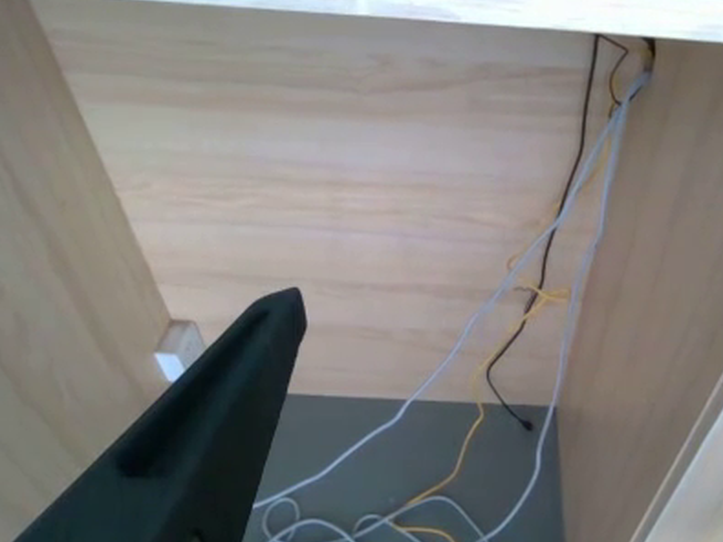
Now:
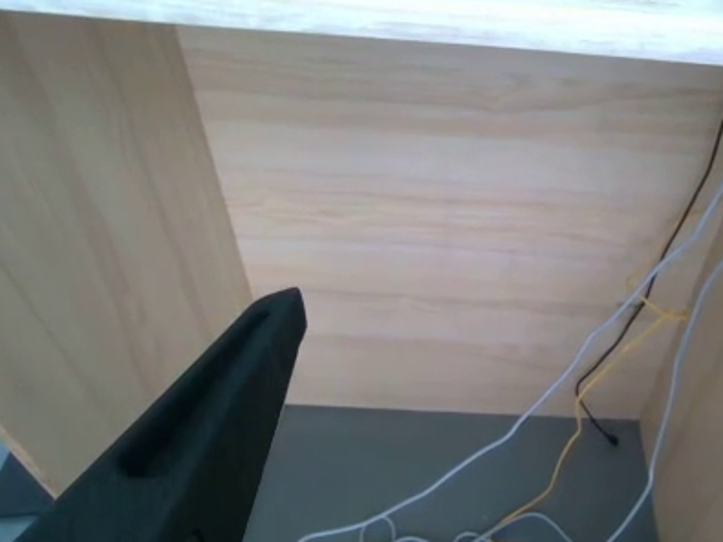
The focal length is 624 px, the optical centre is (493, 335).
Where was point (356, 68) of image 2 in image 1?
[219, 50]
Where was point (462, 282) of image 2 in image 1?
[358, 266]
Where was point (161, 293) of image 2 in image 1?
[22, 270]
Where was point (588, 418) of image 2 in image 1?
[499, 403]
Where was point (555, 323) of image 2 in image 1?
[457, 307]
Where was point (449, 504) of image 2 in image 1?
[356, 487]
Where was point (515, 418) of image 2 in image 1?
[431, 404]
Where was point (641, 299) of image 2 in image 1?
[537, 283]
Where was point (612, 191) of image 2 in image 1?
[491, 173]
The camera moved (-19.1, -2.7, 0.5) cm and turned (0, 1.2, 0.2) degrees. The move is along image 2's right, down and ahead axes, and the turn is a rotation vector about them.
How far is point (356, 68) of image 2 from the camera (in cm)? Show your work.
In image 1: (219, 50)
Lens distortion: small
Without the rotation = (219, 50) rotated by (0, -1.2, -0.2) degrees = (202, 48)
Shift in x = 202 - 356 = -154 px
Pixels from centre = 202 - 493 = -291 px
Depth = (focal length × move right - pixels from centre × move ahead) / shift = (624 × (-19.1) - (-291) × 0.5) / (-154) = (-11918.4 - (-145.5)) / (-154) = -11772.9 / (-154) = 76.4 cm
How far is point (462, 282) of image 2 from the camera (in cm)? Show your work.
In image 1: (358, 266)
Lens distortion: small
Without the rotation = (358, 266) rotated by (0, -1.2, -0.2) degrees = (344, 266)
Shift in x = 344 - 462 = -118 px
Pixels from centre = 344 - 493 = -149 px
Depth = (focal length × move right - pixels from centre × move ahead) / shift = (624 × (-19.1) - (-149) × 0.5) / (-118) = (-11918.4 - (-74.5)) / (-118) = -11843.9 / (-118) = 100.4 cm
